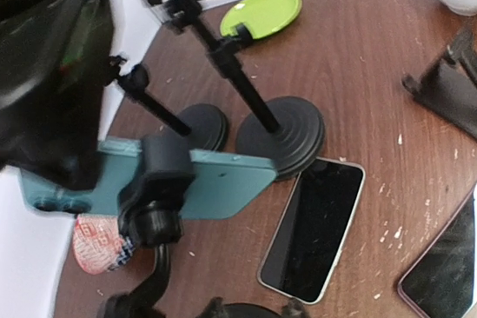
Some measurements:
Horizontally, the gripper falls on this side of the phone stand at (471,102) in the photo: left
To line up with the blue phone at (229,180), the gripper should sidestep left.
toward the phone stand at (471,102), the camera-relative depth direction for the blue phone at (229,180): farther
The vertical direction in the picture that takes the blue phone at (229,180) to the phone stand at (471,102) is up.
